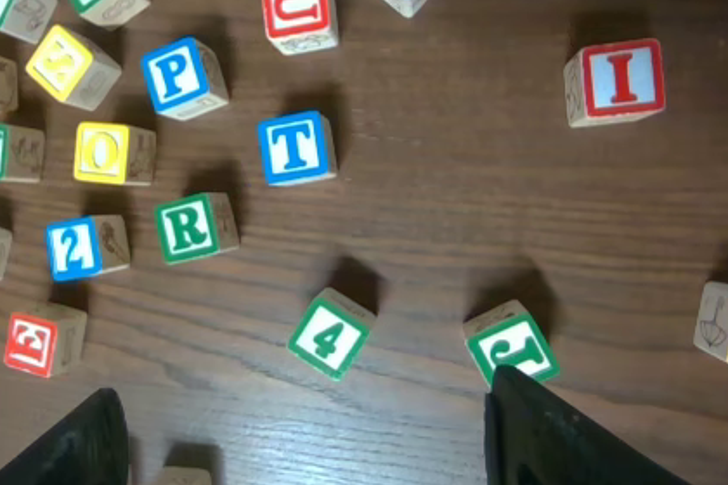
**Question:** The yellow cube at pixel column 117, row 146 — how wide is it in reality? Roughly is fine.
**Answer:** about 4 cm

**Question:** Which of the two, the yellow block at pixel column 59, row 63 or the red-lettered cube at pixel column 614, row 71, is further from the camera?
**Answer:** the yellow block

